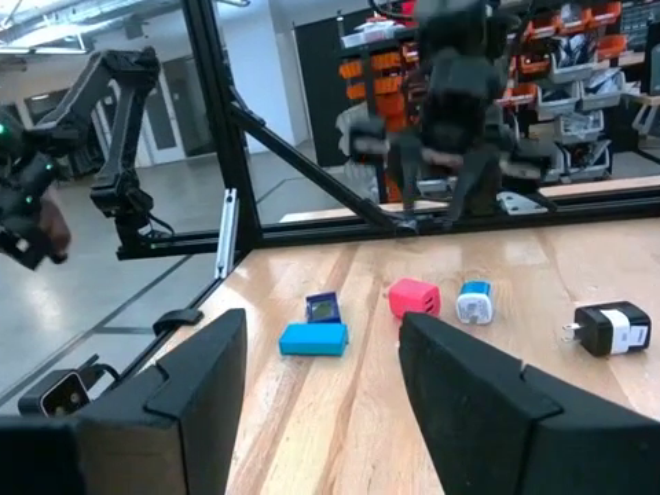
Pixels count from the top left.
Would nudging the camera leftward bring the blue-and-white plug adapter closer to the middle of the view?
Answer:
no
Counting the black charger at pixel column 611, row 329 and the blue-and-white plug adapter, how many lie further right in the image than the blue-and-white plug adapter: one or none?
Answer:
one
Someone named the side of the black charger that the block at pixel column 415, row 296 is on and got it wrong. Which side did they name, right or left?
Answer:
right
